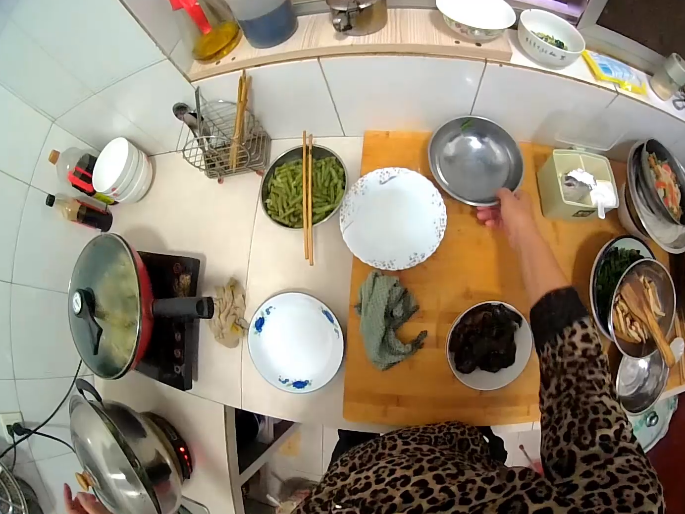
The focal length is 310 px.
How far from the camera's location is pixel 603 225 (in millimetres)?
465

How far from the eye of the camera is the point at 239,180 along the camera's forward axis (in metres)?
0.653

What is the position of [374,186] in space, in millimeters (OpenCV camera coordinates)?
(58, -131, 551)

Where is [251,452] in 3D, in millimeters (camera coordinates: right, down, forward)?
(-306, 617, 793)

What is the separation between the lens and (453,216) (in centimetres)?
53.1

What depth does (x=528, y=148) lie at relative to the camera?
0.499 meters

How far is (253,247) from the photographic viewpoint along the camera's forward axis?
0.617 metres

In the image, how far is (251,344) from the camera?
1.825 feet

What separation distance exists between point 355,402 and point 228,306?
0.309 metres

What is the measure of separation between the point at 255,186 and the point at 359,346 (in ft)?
1.302

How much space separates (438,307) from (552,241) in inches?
10.48

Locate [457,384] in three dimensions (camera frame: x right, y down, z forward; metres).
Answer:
(0.194, 0.225, 0.470)

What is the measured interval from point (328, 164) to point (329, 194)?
0.059 meters

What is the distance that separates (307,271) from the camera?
0.586m

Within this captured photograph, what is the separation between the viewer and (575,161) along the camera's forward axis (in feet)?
1.369

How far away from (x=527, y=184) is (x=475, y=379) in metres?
0.382

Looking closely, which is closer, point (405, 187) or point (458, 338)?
point (458, 338)

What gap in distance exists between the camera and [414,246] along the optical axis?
0.516m

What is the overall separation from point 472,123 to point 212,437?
85.2 cm
